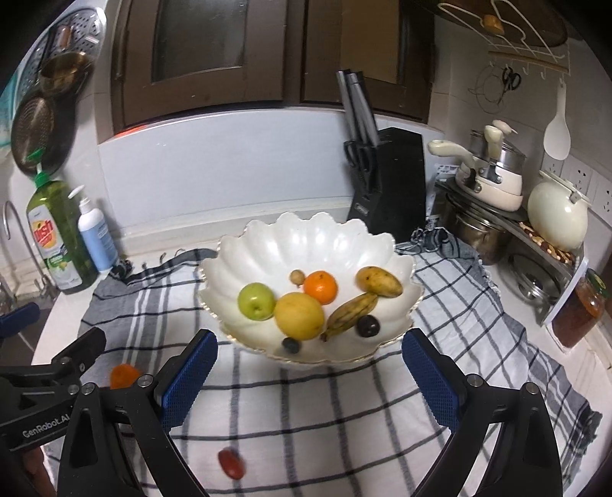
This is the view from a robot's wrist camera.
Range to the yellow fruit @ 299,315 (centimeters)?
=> 24.9cm.
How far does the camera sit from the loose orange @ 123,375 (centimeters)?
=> 17.8cm.
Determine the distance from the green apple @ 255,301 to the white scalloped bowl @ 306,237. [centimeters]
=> 16.9cm.
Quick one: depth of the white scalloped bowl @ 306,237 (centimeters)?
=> 40.3cm.
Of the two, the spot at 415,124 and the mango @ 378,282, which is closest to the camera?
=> The mango @ 378,282.
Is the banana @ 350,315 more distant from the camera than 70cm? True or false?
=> False.
